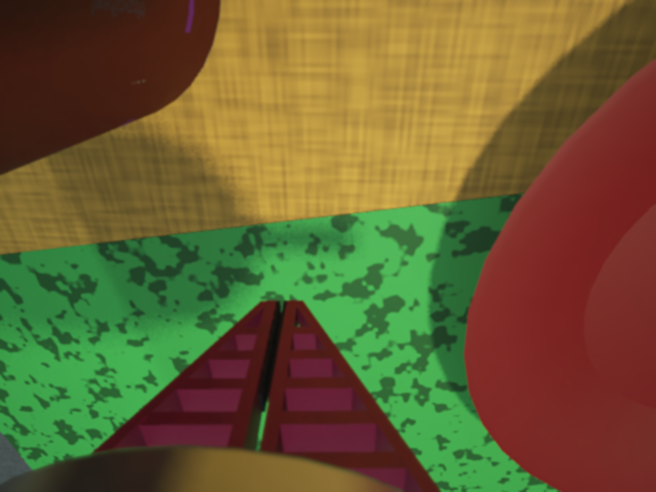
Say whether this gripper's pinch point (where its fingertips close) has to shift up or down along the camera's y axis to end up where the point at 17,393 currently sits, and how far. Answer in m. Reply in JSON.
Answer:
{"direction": "down", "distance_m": 0.051}

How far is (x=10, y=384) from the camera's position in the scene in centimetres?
17.8

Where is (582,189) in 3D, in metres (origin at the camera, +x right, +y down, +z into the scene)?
(0.067, -0.015, 0.104)

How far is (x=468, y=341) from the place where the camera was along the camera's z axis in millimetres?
125

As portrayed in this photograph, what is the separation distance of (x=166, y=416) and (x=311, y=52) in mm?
93

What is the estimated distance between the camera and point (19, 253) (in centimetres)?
14.3

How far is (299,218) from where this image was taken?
0.13 metres

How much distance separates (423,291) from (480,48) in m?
0.08

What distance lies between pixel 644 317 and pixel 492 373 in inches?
2.19

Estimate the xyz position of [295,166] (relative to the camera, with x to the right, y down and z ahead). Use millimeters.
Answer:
(-10, -25, 121)

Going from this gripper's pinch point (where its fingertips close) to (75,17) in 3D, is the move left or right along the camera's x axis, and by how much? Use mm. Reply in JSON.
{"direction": "left", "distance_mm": 20}

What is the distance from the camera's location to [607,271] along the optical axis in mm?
127

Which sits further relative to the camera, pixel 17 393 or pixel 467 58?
pixel 17 393

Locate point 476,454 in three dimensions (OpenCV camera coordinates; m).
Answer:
(0.068, 0.096, 0.181)

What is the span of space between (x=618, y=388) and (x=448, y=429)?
0.07 meters

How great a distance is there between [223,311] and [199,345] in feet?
0.07

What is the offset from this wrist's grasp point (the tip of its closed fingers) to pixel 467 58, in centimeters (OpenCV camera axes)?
(4.9, -6.6, 0.1)

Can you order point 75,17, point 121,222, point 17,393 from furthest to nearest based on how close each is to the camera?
point 17,393
point 121,222
point 75,17

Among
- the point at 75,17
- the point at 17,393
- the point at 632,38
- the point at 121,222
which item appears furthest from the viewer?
the point at 17,393

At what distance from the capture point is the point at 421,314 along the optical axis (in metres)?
0.14

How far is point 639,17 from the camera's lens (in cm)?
9.8

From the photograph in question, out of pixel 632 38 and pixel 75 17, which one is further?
pixel 632 38

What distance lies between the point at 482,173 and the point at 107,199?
4.77 inches

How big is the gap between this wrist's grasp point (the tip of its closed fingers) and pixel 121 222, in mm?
71

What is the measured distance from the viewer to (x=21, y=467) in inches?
72.77

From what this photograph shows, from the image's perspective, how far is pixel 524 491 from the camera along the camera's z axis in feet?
0.63
